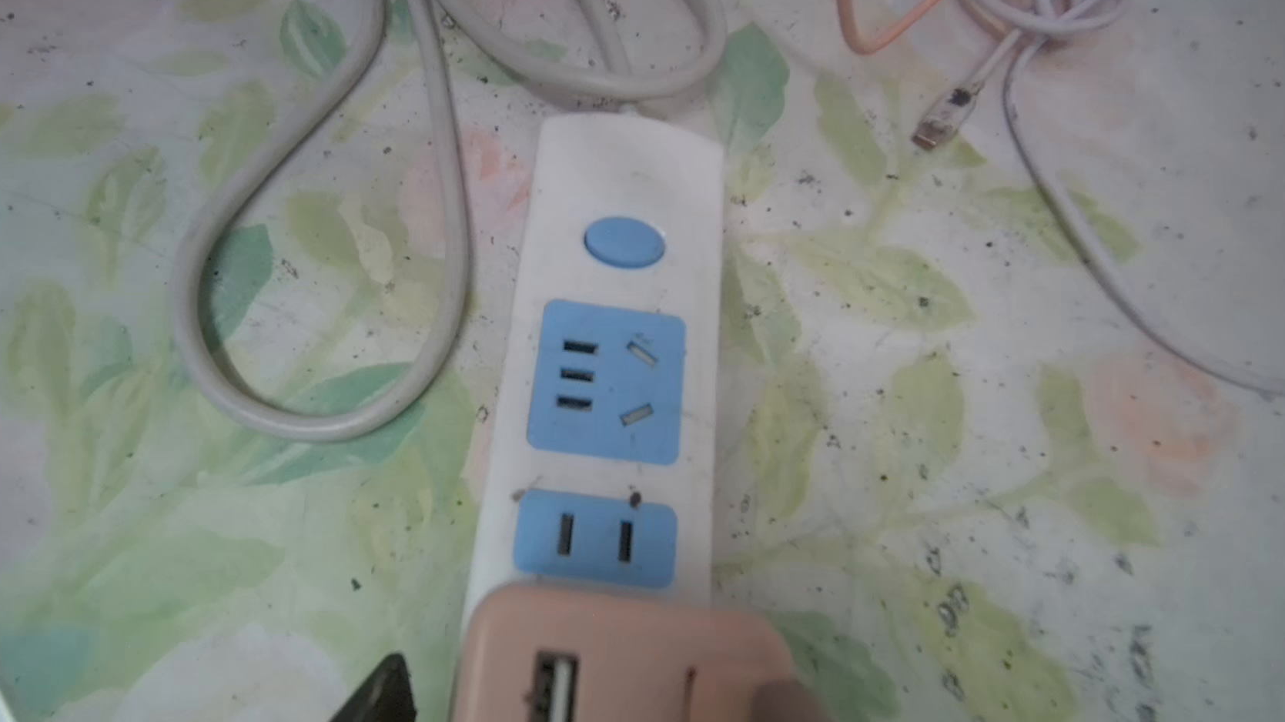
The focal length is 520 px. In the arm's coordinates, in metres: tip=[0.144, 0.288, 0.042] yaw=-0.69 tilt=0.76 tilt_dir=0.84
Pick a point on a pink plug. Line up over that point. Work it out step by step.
Pink plug: pixel (614, 703)
Where the gripper would land: (572, 681)
Offset right in the image ≈ 0.006 m
Offset up in the image ≈ 0.001 m
Image right, in the arm's axes = (cos(yaw), sin(yaw)) = (cos(-0.69), sin(-0.69)) = (0.771, -0.637)
Image up, in the arm's axes = (-sin(yaw), cos(yaw)) = (0.637, 0.771)
Move = offset right · image right + offset up · image up = 0.006 · (0.771, -0.637) + 0.001 · (0.637, 0.771) = (0.005, -0.003) m
Target = tip + move = (0.144, 0.288) + (0.005, -0.003) = (0.149, 0.285) m
Distance to move = √(0.005² + (-0.003)²) = 0.006 m
Lined up before the move (within 0.02 m)? 0.006 < 0.02, so yes
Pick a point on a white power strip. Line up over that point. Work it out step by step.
White power strip: pixel (622, 313)
Where the gripper would land: (572, 681)
Offset right in the image ≈ 0.013 m
Offset up in the image ≈ 0.072 m
Image right, in the arm's axes = (cos(yaw), sin(yaw)) = (cos(-0.69), sin(-0.69)) = (0.771, -0.637)
Image up, in the arm's axes = (-sin(yaw), cos(yaw)) = (0.637, 0.771)
Move = offset right · image right + offset up · image up = 0.013 · (0.771, -0.637) + 0.072 · (0.637, 0.771) = (0.056, 0.047) m
Target = tip + move = (0.144, 0.288) + (0.056, 0.047) = (0.200, 0.335) m
Distance to move = √(0.056² + 0.047²) = 0.073 m
Lined up before the move (within 0.02 m)? 0.073 ≥ 0.02, so no
